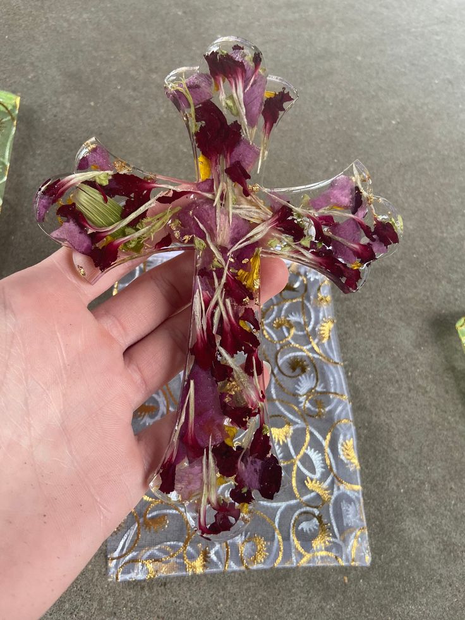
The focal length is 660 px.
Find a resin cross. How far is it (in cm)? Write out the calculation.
Position in the image: (225, 265)
Edges: (217, 41), (225, 534)
Size in pixels = sqrt((225 - 217)^2 + (534 - 41)^2) = 493 px
Physical size: about 17.0 cm
Depth = focal length * physical size / size in pixels = 660 * 17.0 / 493 = 22.8 cm
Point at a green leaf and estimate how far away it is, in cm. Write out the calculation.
Position in the image: (96, 206)
Edges: (75, 190), (117, 222)
Size in pixels = sqrt((117 - 75)^2 + (222 - 190)^2) = 53 px
Physical size: about 1.7 cm
Depth = focal length * physical size / size in pixels = 660 * 1.7 / 53 = 21.2 cm
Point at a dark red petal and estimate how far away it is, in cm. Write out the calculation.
Position in the image: (127, 185)
Edges: (105, 186), (155, 182)
Size in pixels = sqrt((155 - 105)^2 + (186 - 182)^2) = 50 px
Physical size: about 1.7 cm
Depth = focal length * physical size / size in pixels = 660 * 1.7 / 50 = 22.4 cm
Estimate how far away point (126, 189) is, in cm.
22.3
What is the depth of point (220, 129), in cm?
22.2
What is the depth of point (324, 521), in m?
0.285
